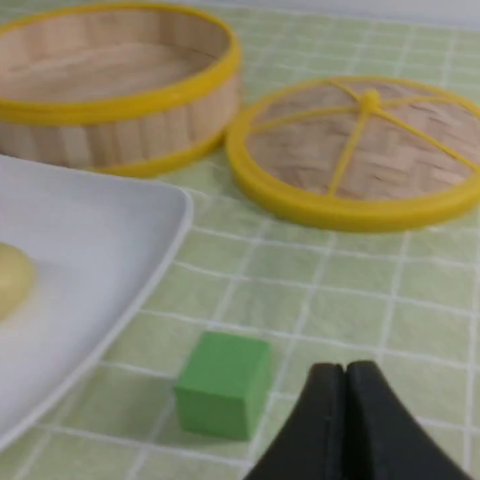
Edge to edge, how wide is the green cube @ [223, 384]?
It's about 4.6 centimetres across.

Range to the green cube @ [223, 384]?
The green cube @ [223, 384] sits about 26.6 centimetres away.

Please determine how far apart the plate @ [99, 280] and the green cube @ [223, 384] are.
Close to 13.8 centimetres.

